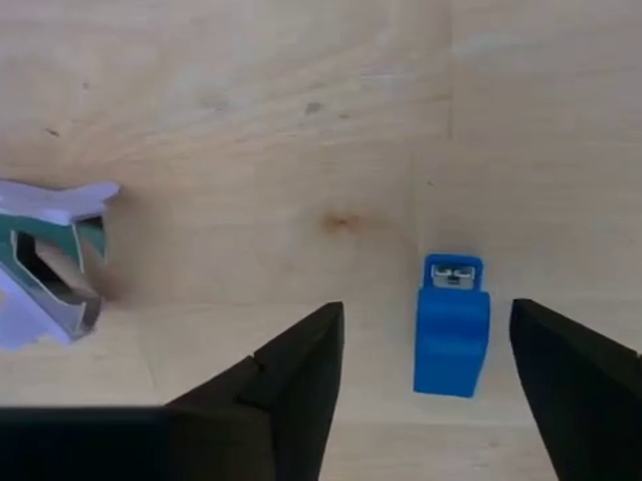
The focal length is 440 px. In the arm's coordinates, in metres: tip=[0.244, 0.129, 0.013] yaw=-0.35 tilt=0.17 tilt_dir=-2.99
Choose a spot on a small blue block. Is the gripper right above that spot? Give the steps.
Small blue block: at (452, 344)
Spot straight below the gripper: (427, 317)
Gap right in the picture ~ 0.006 m
Gap up in the picture ~ -0.003 m
Picture right, in the arm's axes = (cos(yaw), sin(yaw)) = (cos(-0.35), sin(-0.35)) = (0.939, -0.343)
Picture up, in the arm's axes = (-sin(yaw), cos(yaw)) = (0.343, 0.939)
Move = gap right * picture right + gap up * picture up = 0.006 * (0.939, -0.343) + (-0.003) * (0.343, 0.939) = (0.005, -0.005) m
New position = tip + move = (0.244, 0.129) + (0.005, -0.005) = (0.249, 0.124) m
Length of the move = sqrt(0.005**2 + (-0.005)**2) = 0.007 m
Lined up (within 0.02 m)? 0.007 < 0.02, so yes
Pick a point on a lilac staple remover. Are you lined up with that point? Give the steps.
Lilac staple remover: at (35, 257)
Spot straight below the gripper: (427, 317)
Gap right in the picture ~ -0.116 m
Gap up in the picture ~ 0.006 m
Picture right, in the arm's axes = (cos(yaw), sin(yaw)) = (cos(-0.35), sin(-0.35)) = (0.939, -0.343)
Picture up, in the arm's axes = (-sin(yaw), cos(yaw)) = (0.343, 0.939)
Move = gap right * picture right + gap up * picture up = -0.116 * (0.939, -0.343) + 0.006 * (0.343, 0.939) = (-0.107, 0.045) m
New position = tip + move = (0.244, 0.129) + (-0.107, 0.045) = (0.137, 0.174) m
Length of the move = sqrt((-0.107)**2 + 0.045**2) = 0.116 m
Lined up (within 0.02 m)? 0.116 >= 0.02, so no
